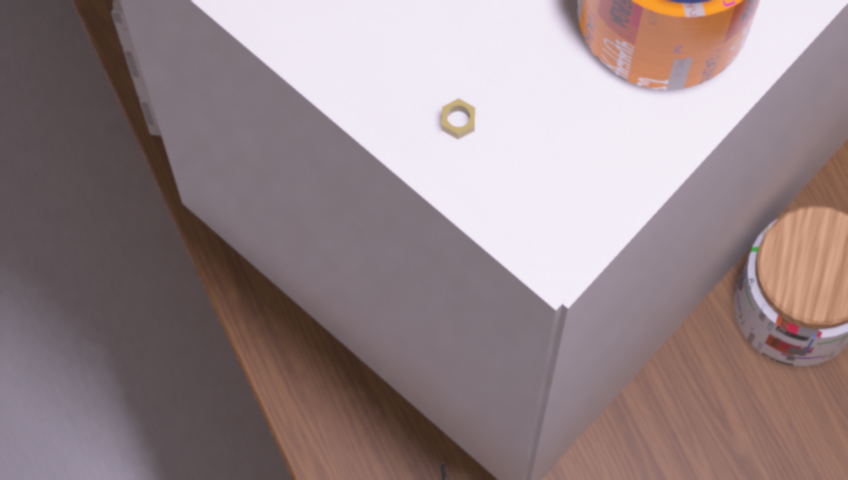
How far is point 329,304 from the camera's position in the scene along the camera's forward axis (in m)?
1.445

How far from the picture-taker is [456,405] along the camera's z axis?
1.400 m

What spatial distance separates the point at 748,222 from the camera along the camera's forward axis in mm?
1425

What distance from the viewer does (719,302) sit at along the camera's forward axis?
152.3 centimetres

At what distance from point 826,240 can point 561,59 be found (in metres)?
0.388

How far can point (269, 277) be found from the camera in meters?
1.522

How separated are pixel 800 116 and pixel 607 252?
243 millimetres

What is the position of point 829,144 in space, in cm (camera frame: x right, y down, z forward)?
(26.6, -6.3, 149.1)

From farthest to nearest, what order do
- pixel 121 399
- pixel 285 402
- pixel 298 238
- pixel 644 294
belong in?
pixel 121 399 > pixel 285 402 > pixel 298 238 > pixel 644 294

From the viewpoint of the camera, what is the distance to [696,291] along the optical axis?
4.777ft

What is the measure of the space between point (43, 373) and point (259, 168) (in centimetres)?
90.4

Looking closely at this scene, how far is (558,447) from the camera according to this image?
1.435 metres

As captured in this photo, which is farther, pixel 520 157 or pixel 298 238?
pixel 298 238

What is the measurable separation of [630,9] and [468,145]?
0.115 metres

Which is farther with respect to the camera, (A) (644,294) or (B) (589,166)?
(A) (644,294)

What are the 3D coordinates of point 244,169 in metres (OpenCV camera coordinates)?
(-0.104, -0.041, 1.323)

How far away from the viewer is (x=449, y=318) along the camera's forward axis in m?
1.237
